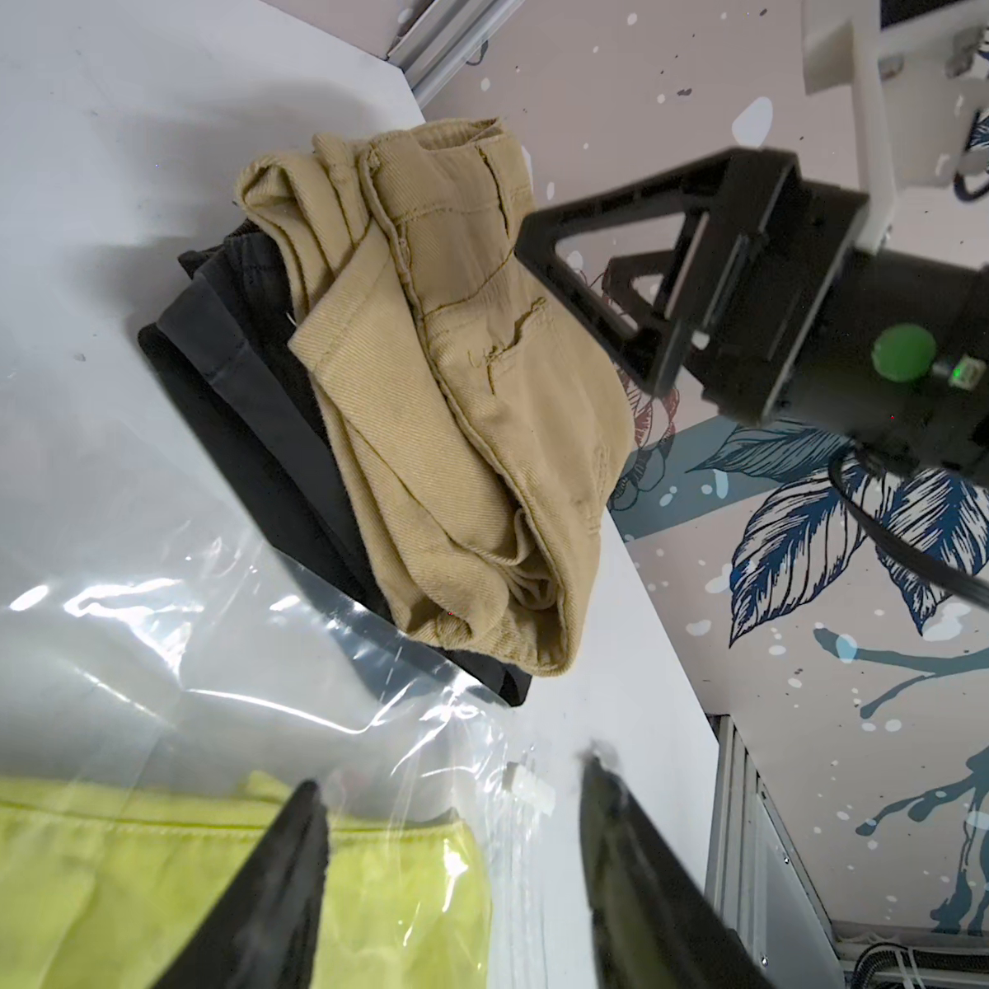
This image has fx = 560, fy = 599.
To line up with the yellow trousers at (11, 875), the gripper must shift left.
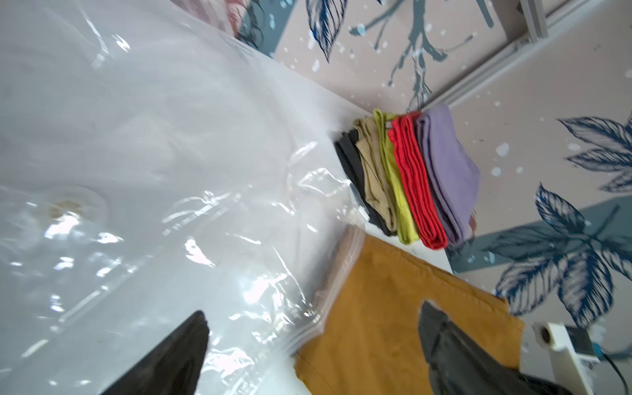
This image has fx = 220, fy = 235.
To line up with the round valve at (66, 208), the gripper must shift left.
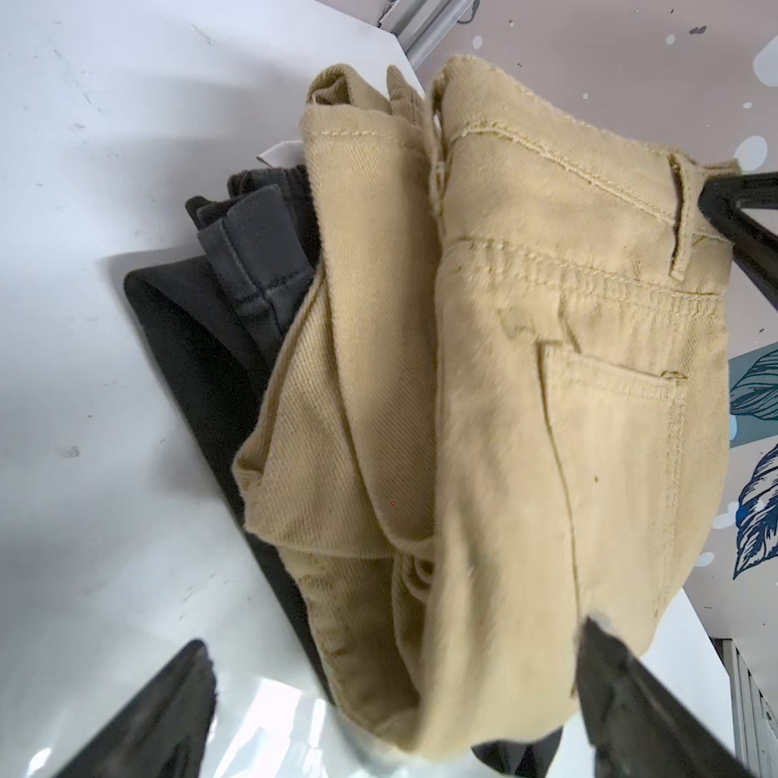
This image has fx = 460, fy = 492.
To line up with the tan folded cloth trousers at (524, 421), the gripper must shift right.
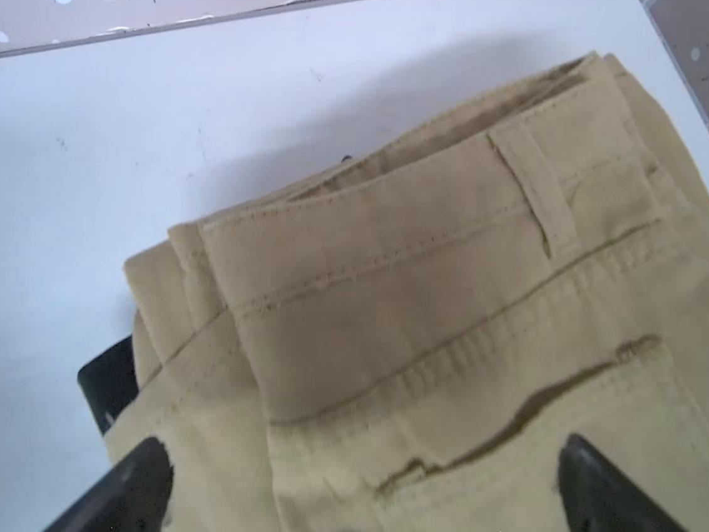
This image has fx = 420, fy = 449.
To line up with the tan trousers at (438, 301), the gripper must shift right.
